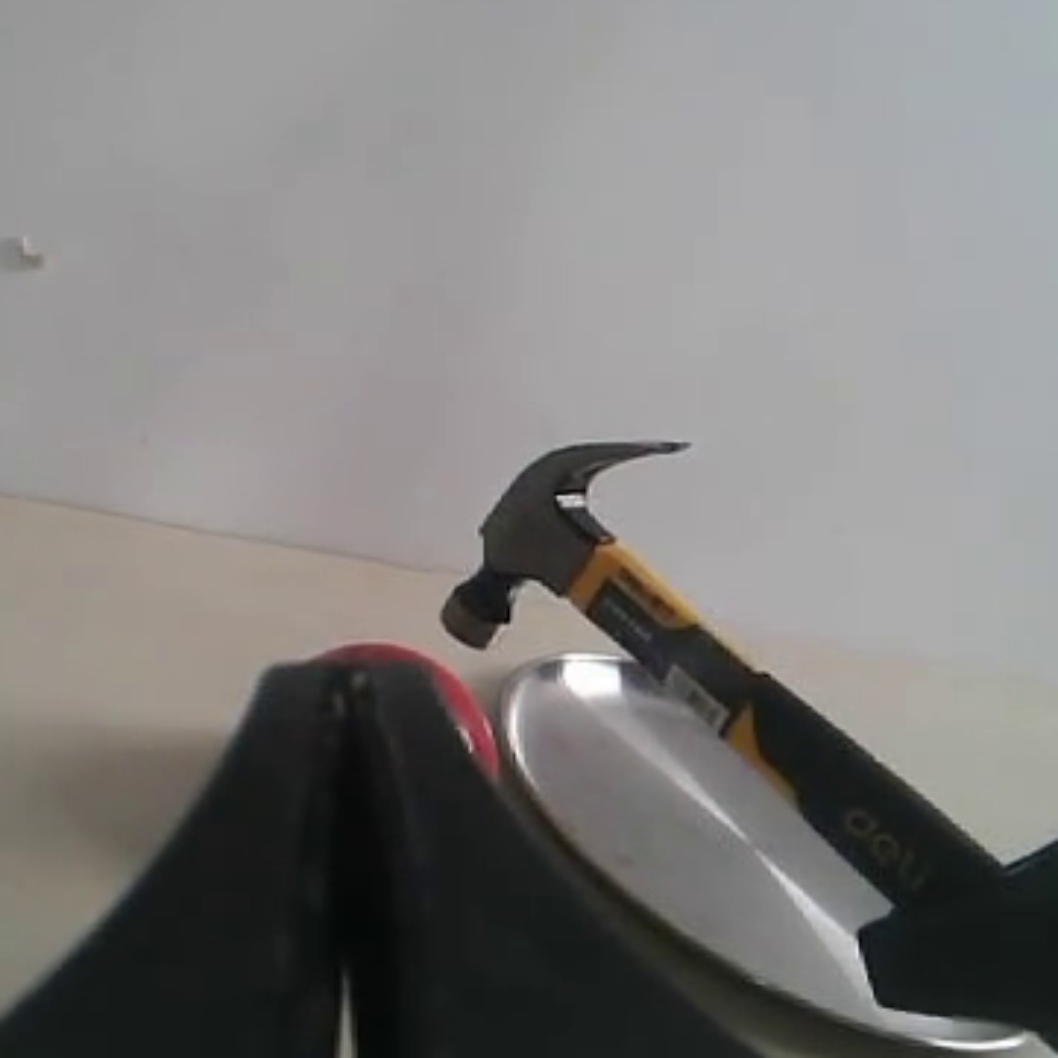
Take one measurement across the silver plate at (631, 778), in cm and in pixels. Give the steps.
True size ≈ 23.0 cm
Edges: (521, 672), (905, 1042)
Size in the image = √((905 - 521)² + (1042 - 672)²) = 533 px
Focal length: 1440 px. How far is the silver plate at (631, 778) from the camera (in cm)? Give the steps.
Depth = focal length × true size / size in the image = 1440 × 23.0 / 533 = 62.1 cm
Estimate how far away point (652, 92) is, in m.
0.719
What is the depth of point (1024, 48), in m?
0.764
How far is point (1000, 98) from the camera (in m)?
0.775
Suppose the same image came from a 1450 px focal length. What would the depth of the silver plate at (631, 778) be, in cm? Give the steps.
Depth = focal length × true size / size in the image = 1450 × 23.0 / 533 = 62.6 cm
